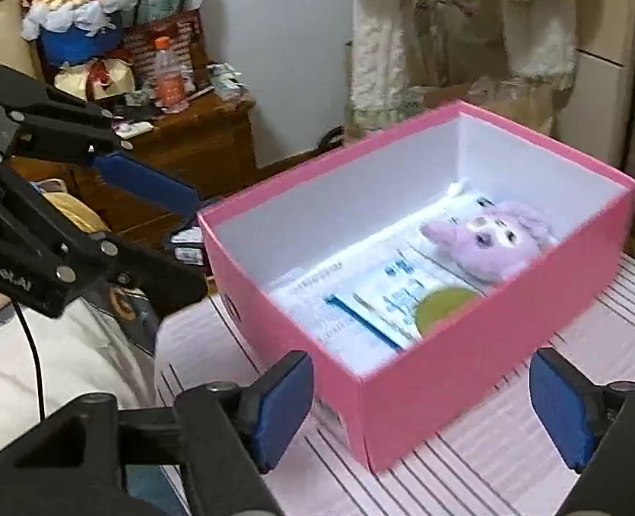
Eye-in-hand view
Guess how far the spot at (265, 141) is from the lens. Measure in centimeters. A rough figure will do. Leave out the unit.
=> 177
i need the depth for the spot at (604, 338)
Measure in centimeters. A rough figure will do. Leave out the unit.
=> 41
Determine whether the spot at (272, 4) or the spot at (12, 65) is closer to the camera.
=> spot at (12, 65)
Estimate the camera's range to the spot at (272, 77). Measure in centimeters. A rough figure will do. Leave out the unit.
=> 166
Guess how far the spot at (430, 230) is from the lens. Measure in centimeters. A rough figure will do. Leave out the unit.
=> 46
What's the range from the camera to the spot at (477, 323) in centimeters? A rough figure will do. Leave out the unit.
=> 33
